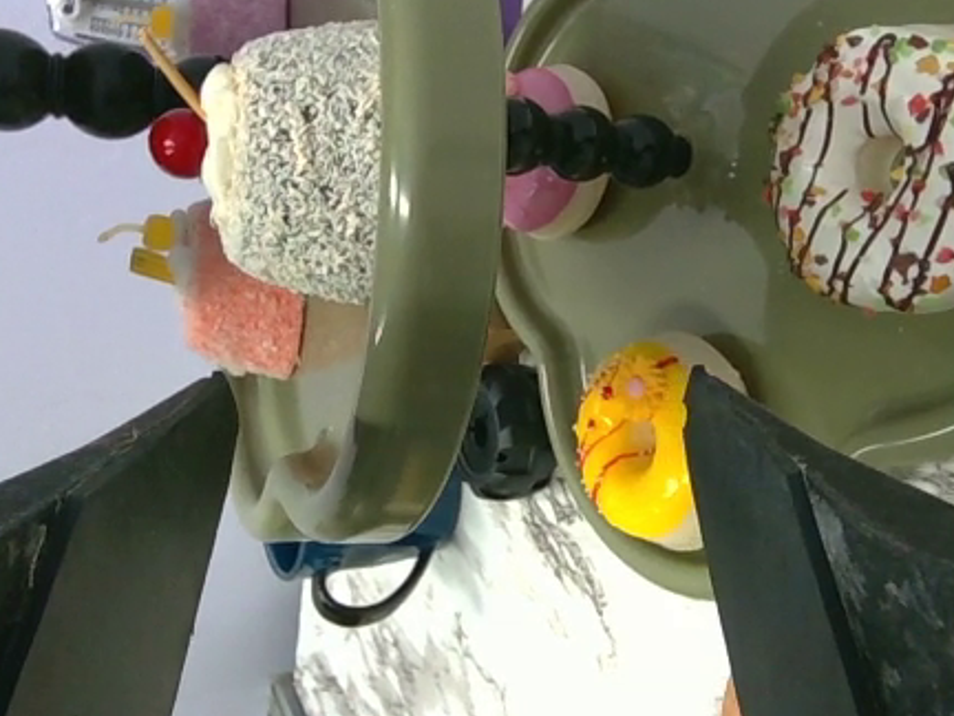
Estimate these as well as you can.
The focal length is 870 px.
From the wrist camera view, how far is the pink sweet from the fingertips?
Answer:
10.7 cm
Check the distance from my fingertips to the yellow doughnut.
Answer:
14.0 cm
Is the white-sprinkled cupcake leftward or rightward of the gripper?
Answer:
left
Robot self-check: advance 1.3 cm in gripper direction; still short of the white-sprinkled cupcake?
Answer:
yes
